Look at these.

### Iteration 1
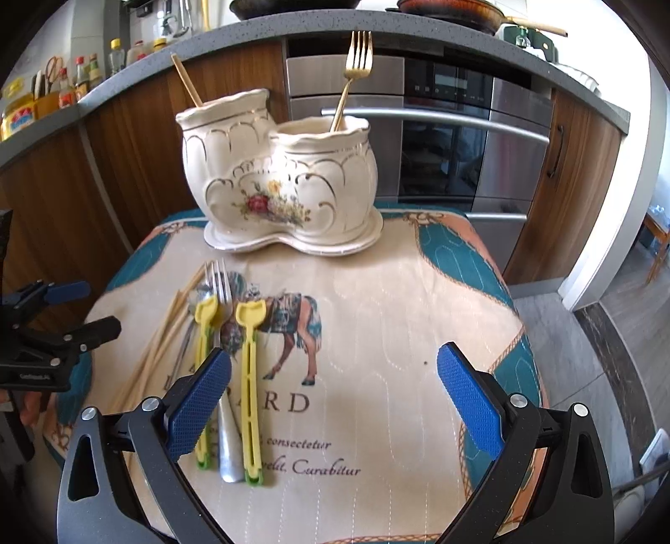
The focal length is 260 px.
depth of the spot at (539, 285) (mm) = 763
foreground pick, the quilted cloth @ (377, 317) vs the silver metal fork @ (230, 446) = silver metal fork
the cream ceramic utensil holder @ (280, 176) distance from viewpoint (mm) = 180

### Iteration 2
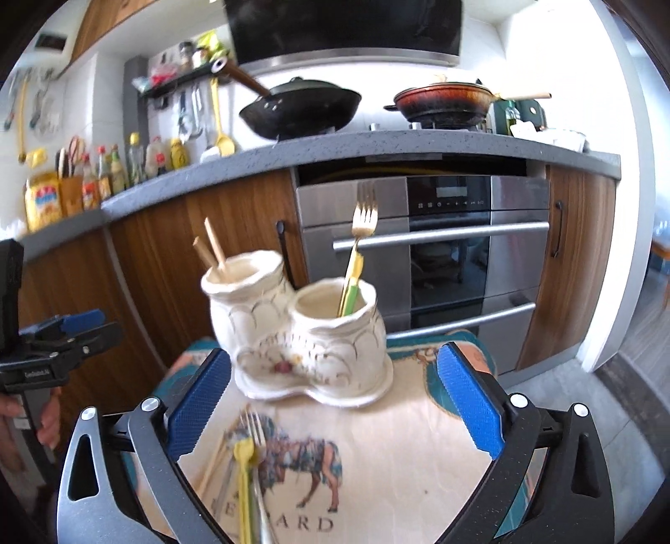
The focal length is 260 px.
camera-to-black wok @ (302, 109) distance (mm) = 531
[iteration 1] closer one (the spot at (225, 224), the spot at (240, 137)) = spot at (240, 137)
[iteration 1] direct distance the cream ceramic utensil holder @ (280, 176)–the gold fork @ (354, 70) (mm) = 136
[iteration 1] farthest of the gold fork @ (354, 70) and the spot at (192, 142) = gold fork @ (354, 70)
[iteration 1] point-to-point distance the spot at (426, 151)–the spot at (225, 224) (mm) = 409
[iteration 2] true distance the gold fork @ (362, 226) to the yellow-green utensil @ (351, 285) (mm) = 63
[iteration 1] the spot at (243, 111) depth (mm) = 158
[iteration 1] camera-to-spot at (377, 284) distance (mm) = 211
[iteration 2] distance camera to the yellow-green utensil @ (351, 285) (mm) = 251
